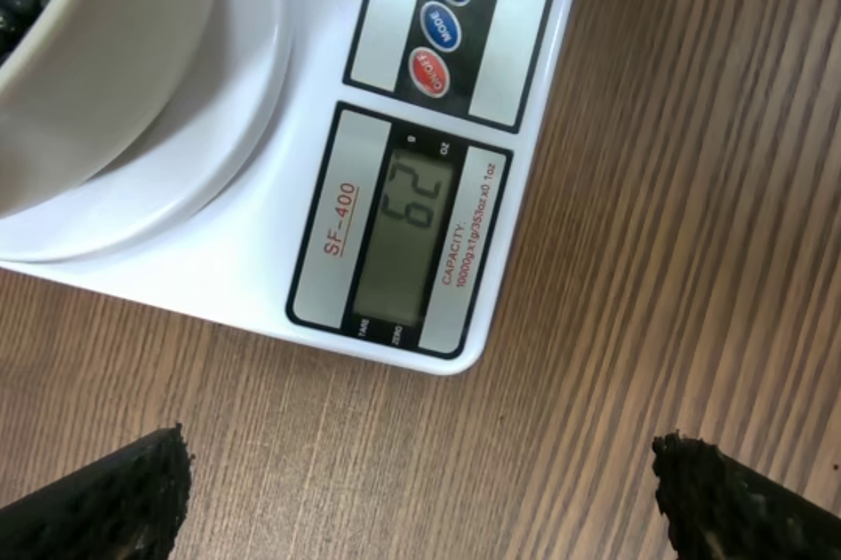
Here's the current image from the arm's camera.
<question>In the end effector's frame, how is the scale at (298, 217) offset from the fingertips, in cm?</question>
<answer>In the end effector's own frame, reaching the scale at (298, 217) takes a move of 4.0 centimeters to the left, 2.3 centimeters up and 7.3 centimeters forward.</answer>
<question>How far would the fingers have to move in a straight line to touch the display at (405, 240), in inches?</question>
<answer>Approximately 3.0 inches.</answer>
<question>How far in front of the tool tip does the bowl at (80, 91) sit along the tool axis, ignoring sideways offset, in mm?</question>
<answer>I'd say 15 millimeters.</answer>
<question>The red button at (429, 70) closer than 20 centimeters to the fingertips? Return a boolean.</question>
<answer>true</answer>
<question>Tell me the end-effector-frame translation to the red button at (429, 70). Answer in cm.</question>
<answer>In the end effector's own frame, reaching the red button at (429, 70) takes a move of 0.2 centimeters to the left, 6.2 centimeters up and 9.4 centimeters forward.</answer>
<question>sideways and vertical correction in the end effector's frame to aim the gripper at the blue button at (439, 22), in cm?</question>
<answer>To line the gripper up with the blue button at (439, 22) in its own frame, it should move 0.2 centimeters to the right and 7.6 centimeters up.</answer>
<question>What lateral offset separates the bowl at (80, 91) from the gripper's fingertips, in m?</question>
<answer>About 0.056 meters to the left.</answer>
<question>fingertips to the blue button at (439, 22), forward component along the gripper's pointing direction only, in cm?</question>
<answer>Around 10.0 centimeters to go.</answer>
